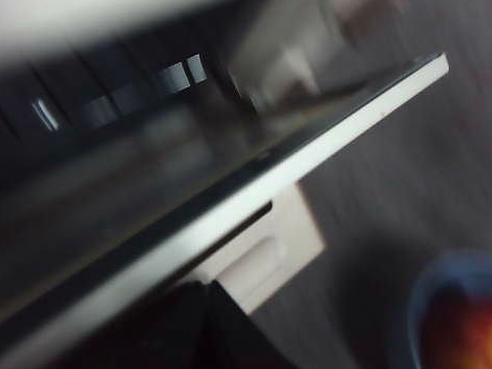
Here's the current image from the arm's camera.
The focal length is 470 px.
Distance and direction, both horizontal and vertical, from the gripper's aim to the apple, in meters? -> right: 0.161 / down: 0.120
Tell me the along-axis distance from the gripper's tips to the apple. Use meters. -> 0.129
